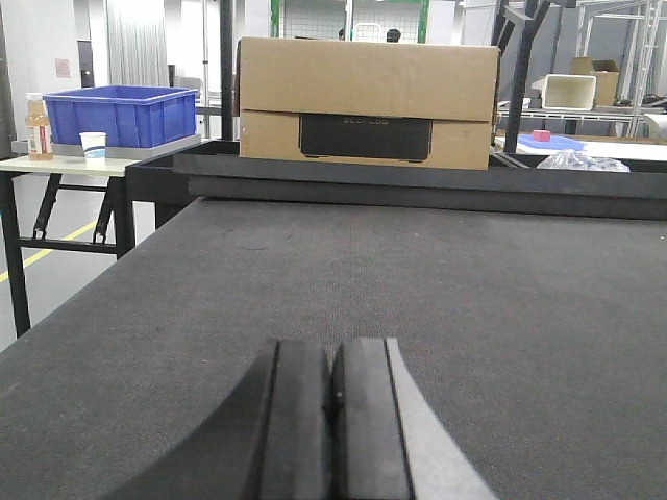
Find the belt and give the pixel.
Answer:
(417, 282)

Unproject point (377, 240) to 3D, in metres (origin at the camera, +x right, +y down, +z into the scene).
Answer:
(0.084, 0.020, 0.756)

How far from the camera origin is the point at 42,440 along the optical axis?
0.34m

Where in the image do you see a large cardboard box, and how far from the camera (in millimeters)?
[365,101], 918 millimeters

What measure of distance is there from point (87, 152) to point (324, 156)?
2.554 feet

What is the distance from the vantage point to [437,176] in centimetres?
91.2

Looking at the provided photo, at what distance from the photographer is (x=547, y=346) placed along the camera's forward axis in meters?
0.47

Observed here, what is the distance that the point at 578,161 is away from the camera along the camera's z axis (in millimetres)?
1610

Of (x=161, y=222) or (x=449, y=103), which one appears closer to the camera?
(x=449, y=103)

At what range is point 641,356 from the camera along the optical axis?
46.1 centimetres

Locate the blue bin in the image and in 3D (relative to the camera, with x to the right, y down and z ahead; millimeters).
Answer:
(123, 114), at (-549, -314, 1439)

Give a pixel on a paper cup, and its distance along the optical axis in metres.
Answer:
(93, 146), 1.386 metres

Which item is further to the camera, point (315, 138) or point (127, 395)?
point (315, 138)

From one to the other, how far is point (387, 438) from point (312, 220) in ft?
2.52

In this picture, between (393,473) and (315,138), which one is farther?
(315,138)

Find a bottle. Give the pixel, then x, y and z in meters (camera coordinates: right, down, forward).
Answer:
(39,125), at (-0.752, -0.270, 1.384)

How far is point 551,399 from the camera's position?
0.40 metres

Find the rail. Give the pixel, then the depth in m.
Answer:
(417, 173), 0.912 m

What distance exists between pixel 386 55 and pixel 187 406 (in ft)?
2.35

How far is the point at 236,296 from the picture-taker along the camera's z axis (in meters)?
0.56

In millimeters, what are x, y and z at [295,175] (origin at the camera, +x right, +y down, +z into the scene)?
(-45, -92, 917)

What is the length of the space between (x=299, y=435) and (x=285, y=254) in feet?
1.98

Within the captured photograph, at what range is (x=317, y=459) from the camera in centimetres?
7.8
